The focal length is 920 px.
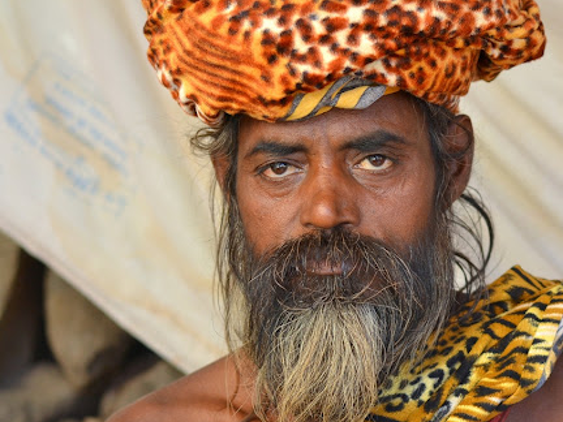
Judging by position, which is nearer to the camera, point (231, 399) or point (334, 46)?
point (334, 46)

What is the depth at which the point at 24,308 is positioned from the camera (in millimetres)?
3716

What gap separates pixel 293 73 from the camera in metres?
1.64

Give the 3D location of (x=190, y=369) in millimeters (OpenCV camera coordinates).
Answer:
(-319, 558, 3296)

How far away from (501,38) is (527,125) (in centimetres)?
96

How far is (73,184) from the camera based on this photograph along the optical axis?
328 centimetres

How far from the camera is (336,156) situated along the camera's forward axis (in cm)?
174

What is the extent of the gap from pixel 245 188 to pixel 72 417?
2103 millimetres

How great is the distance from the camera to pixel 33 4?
126 inches

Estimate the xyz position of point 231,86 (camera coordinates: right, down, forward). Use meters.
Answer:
(-0.09, -0.23, 1.72)

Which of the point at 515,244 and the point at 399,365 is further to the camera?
the point at 515,244

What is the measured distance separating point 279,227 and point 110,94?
1522mm

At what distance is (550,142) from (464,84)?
0.92 metres

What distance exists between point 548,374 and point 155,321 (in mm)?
1895

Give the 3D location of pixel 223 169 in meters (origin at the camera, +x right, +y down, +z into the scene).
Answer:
(-0.13, -0.09, 2.01)

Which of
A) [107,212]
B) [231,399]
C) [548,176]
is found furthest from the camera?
[107,212]

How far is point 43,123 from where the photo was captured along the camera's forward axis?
327 cm

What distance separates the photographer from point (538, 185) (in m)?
2.68

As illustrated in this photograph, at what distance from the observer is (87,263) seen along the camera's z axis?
3.31 m

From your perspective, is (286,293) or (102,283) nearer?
(286,293)

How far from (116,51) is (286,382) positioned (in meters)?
1.66

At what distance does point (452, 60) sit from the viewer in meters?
1.74

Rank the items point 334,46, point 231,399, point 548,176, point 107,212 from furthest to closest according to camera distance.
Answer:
point 107,212 > point 548,176 > point 231,399 > point 334,46
